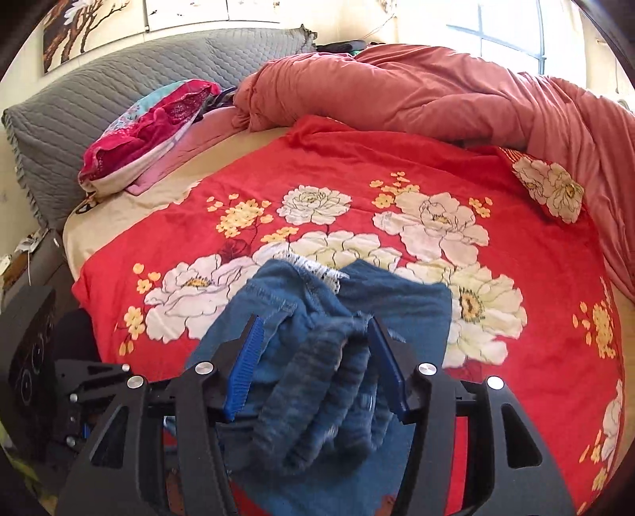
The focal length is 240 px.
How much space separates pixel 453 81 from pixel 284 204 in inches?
20.85

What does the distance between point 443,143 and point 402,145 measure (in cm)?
9.7

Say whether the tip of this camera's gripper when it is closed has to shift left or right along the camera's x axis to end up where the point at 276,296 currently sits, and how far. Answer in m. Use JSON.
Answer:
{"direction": "left", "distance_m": 0.032}

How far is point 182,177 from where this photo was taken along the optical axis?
1.845 ft

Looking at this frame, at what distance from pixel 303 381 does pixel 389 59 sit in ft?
2.501

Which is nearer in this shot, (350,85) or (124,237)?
(124,237)

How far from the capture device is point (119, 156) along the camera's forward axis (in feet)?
1.570

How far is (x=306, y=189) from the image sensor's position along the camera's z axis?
0.404 meters

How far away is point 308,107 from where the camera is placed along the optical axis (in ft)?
1.947

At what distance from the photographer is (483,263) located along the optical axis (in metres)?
0.250

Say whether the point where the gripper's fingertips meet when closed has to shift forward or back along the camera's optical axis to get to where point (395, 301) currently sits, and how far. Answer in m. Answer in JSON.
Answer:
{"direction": "forward", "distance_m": 0.076}

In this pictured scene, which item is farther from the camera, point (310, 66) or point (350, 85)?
point (310, 66)

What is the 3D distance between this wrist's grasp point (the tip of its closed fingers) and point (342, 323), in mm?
19

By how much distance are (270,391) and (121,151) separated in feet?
2.439

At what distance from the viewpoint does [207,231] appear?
1.118 ft

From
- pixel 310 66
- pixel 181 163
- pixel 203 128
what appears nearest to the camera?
pixel 310 66

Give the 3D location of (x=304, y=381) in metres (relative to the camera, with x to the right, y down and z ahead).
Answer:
(-0.006, 0.067, 0.124)

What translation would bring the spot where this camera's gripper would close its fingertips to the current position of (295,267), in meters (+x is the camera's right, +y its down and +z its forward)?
(-0.019, -0.031, 0.086)

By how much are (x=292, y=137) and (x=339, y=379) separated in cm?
58.0

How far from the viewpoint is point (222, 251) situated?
306mm

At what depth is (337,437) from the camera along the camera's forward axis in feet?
0.375

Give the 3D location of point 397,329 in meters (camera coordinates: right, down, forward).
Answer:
(0.068, 0.057, 0.188)

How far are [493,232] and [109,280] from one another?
1.878 feet

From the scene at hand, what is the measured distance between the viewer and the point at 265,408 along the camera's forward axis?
119 mm

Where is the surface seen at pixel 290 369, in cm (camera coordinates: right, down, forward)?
(-1.5, 6.4, 13.3)

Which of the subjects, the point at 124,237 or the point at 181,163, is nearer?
the point at 124,237

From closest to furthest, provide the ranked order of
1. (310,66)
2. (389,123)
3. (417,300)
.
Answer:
(417,300), (389,123), (310,66)
